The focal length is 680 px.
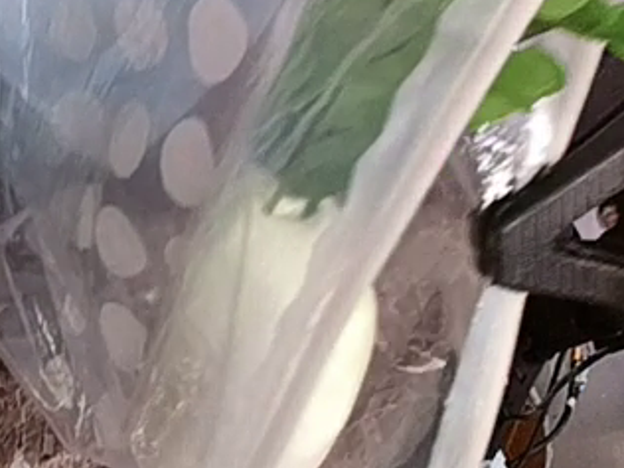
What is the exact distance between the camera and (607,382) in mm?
684

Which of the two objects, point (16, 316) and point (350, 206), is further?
point (16, 316)

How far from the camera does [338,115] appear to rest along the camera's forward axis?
0.10m

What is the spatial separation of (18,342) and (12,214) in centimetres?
6.4

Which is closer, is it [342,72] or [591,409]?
[342,72]

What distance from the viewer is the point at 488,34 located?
0.272 ft

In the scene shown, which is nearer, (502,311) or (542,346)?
(502,311)

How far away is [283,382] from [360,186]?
3.0cm

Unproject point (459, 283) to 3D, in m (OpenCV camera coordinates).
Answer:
(0.032, 0.011, 0.147)

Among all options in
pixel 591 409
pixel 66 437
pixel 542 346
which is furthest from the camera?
pixel 591 409

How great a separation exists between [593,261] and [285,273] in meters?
0.08

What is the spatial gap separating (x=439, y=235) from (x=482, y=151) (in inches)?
0.79

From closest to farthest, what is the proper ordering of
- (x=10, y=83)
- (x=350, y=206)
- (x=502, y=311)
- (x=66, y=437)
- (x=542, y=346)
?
1. (x=350, y=206)
2. (x=502, y=311)
3. (x=10, y=83)
4. (x=66, y=437)
5. (x=542, y=346)

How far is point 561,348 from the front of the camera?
53.2 centimetres

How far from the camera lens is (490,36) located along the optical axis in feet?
0.27

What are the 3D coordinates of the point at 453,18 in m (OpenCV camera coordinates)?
(0.020, -0.029, 0.089)

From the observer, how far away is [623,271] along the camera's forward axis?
149 mm

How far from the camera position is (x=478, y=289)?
0.15 m

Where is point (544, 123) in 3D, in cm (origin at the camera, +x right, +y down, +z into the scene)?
(5.1, -2.3, 14.0)

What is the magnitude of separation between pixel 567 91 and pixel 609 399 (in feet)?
2.08

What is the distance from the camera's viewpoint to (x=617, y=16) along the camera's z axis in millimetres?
104

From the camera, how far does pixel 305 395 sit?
0.10m

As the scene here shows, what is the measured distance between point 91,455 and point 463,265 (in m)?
0.24
